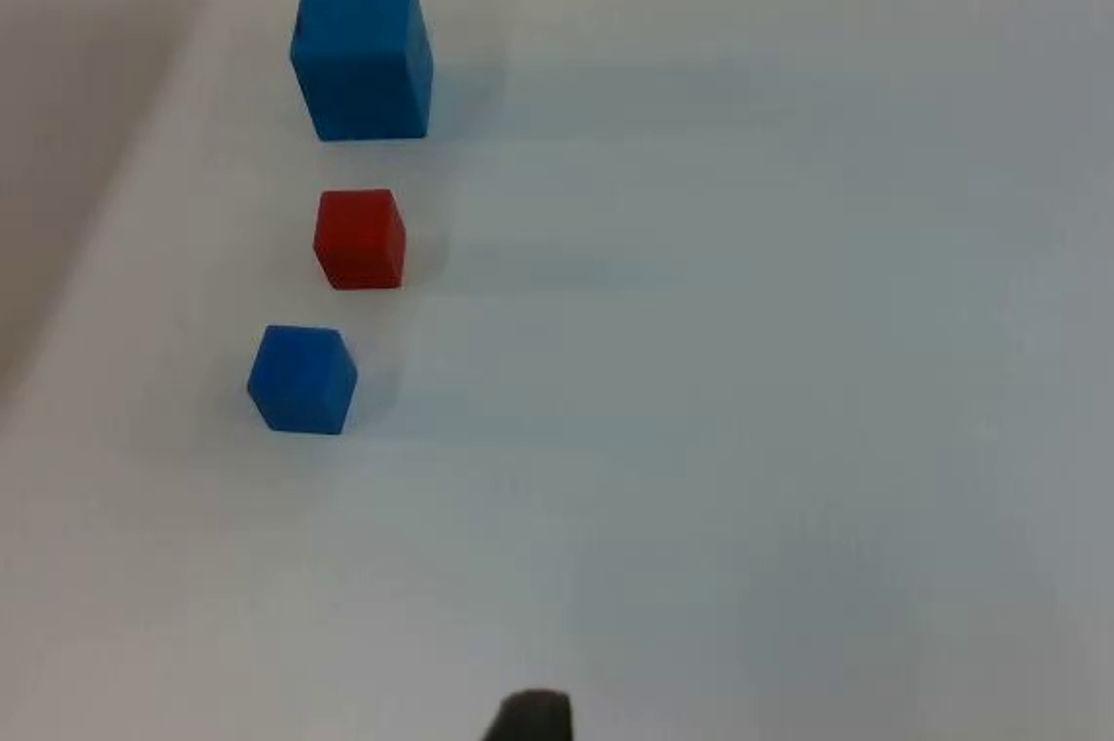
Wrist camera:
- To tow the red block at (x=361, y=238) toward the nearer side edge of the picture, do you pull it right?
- no
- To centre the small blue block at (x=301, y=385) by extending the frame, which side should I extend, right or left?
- left
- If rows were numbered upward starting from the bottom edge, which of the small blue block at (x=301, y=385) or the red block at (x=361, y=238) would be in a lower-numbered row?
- the small blue block
